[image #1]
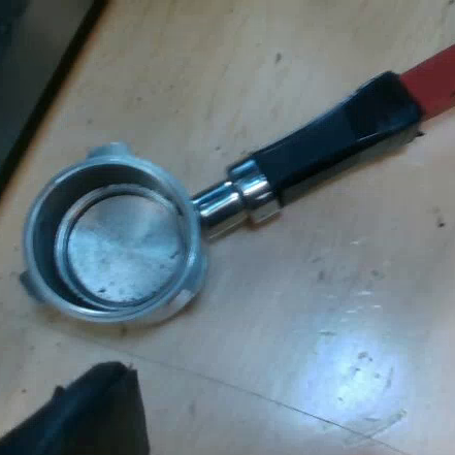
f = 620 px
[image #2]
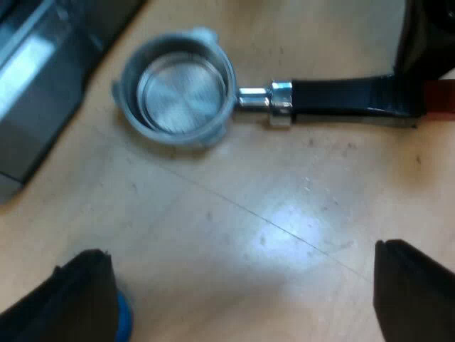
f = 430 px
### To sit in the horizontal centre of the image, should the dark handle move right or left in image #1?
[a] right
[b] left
[b]

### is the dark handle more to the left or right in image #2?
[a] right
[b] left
[a]

